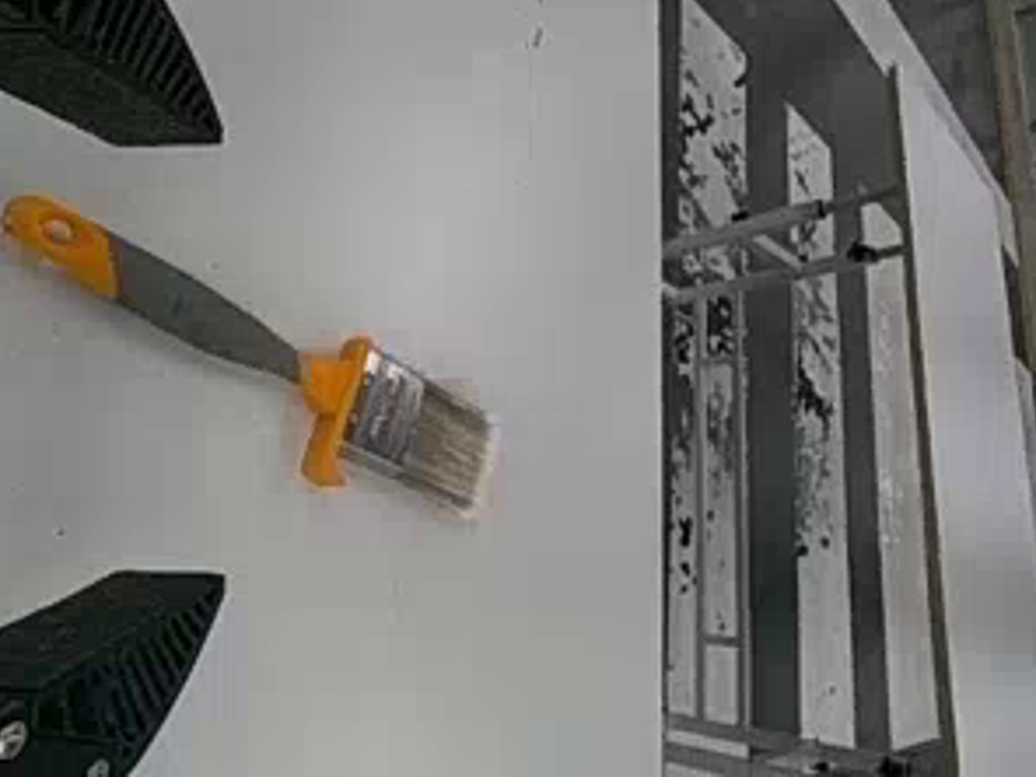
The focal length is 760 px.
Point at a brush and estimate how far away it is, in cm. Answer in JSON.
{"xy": [397, 425], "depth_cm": 34.2}
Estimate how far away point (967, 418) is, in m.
1.117
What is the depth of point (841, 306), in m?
2.921
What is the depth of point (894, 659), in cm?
279.9
